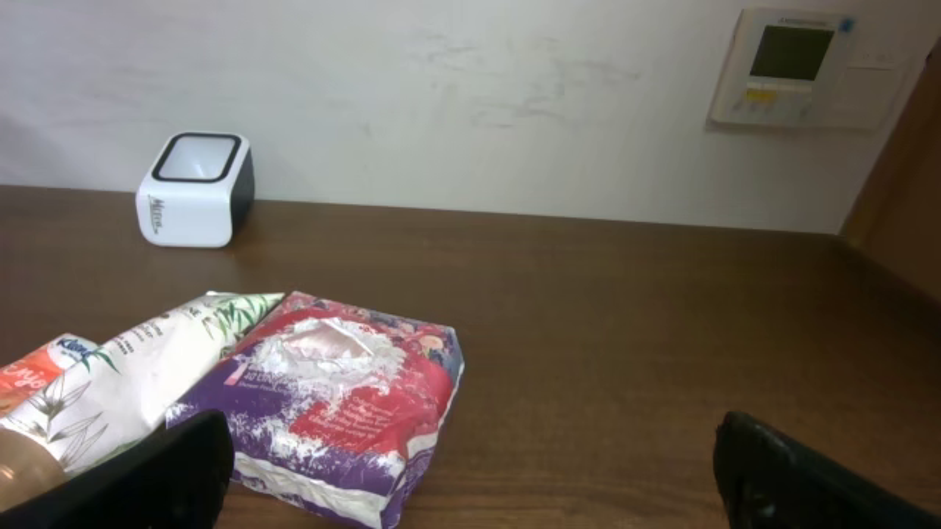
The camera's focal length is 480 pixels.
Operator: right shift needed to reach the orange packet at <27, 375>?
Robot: no
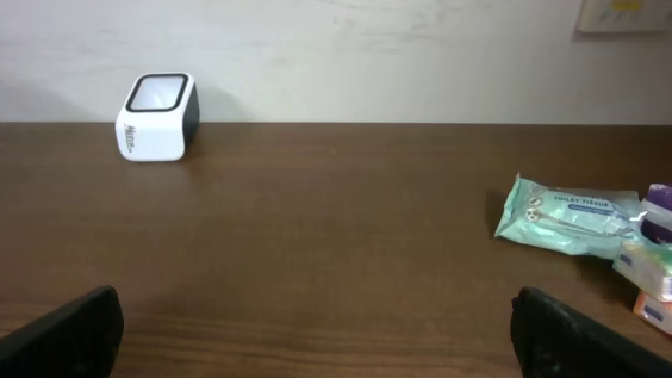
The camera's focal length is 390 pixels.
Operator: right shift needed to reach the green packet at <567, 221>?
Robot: yes
